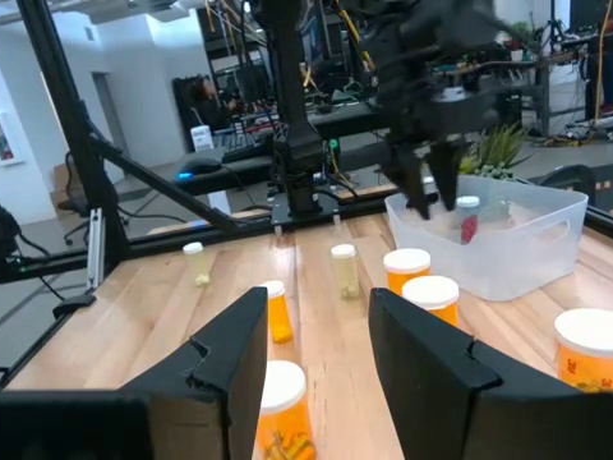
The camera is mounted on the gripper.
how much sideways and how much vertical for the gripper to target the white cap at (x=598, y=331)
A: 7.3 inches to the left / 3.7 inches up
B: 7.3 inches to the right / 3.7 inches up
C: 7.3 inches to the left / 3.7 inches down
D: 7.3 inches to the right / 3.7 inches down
D: 7.3 inches to the right / 3.7 inches down
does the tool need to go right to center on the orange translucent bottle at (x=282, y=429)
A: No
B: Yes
A: No
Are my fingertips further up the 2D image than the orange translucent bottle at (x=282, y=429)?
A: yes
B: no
A: yes
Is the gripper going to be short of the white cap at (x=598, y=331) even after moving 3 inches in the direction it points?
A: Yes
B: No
A: Yes
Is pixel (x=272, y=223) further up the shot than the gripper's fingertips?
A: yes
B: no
A: yes
